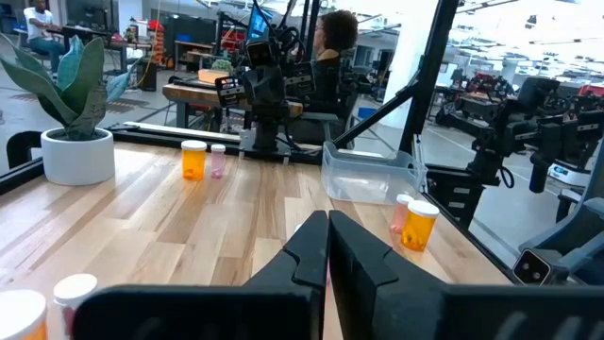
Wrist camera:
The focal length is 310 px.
pixel (360, 309) distance from lens - 67 mm
pixel (487, 178) distance from lens - 846 mm
pixel (460, 210) distance from lens - 857 mm
pixel (230, 316) distance from lens - 34 mm
pixel (84, 163) distance from lens - 496 mm
pixel (193, 202) distance from lens - 512 mm
straight-line distance pixel (193, 202) to pixel (487, 178) - 772 mm
